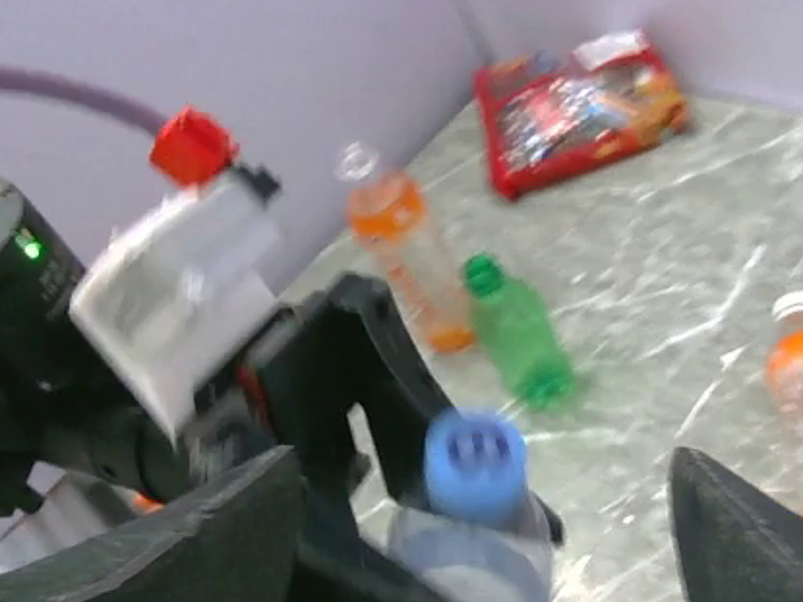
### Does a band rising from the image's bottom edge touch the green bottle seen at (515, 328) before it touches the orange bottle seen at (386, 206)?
yes

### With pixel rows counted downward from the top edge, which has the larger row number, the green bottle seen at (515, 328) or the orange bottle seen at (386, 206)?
the green bottle

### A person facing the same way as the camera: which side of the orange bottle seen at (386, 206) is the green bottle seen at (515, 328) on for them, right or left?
right

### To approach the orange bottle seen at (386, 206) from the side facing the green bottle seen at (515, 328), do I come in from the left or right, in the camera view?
right

